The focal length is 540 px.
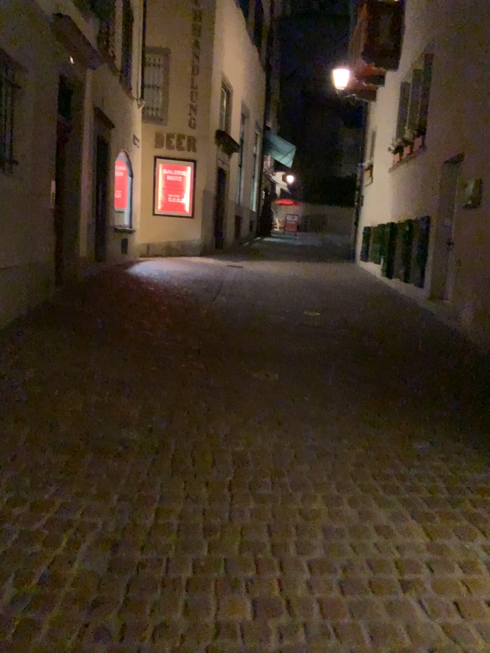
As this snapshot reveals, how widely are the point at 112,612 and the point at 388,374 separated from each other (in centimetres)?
301

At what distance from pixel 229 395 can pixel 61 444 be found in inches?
49.0

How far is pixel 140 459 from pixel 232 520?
2.35 ft

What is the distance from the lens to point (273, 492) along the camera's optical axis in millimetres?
2455

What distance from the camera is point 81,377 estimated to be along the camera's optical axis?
3852mm

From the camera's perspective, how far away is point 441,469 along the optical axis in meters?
2.71

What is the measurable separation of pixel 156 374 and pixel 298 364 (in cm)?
118

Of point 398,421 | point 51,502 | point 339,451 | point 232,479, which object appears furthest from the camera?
point 398,421

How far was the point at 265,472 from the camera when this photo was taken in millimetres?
2650

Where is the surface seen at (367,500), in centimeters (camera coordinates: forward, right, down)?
(241, 55, 80)

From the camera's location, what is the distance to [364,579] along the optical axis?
6.17 feet

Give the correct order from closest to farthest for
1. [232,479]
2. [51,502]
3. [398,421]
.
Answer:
[51,502]
[232,479]
[398,421]

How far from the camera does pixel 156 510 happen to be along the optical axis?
229cm

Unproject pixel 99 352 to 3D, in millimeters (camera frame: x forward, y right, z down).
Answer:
(4461, -1193, 270)

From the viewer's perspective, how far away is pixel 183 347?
482 cm

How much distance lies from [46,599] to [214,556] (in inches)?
23.2

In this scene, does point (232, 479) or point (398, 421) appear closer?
point (232, 479)

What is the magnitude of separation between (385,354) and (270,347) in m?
1.02

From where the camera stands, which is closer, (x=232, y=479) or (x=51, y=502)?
(x=51, y=502)

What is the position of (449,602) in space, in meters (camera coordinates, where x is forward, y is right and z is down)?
(1.77, 0.67, 0.93)

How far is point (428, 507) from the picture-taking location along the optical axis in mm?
2354

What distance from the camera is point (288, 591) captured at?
1.82 metres
